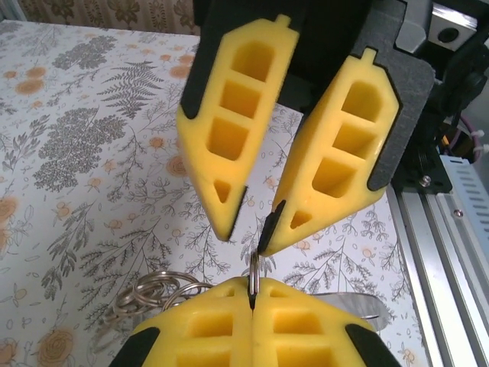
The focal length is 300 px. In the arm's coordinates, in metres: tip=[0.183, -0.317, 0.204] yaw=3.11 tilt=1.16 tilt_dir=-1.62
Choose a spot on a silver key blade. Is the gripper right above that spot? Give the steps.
Silver key blade: pixel (367, 307)
Spot straight below the gripper: (252, 292)
Gap right in the image ≈ 0.113 m
Gap up in the image ≈ 0.058 m, ignoring height (the point only appears below the landing spot because of the viewpoint)
Image right, in the arm's axes = (cos(yaw), sin(yaw)) = (cos(3.11), sin(3.11)) = (-1.000, 0.032)
Image up, in the arm's axes = (-sin(yaw), cos(yaw)) = (-0.032, -1.000)
Move = gap right × image right + gap up × image up = 0.113 × (-1.000, 0.032) + 0.058 × (-0.032, -1.000) = (-0.115, -0.054) m
Goal = tip + move = (0.183, -0.317) + (-0.115, -0.054) = (0.068, -0.371) m
Length of the move = √((-0.115)² + (-0.054)²) = 0.127 m
Lined up (within 0.02 m)? 0.127 ≥ 0.02, so no
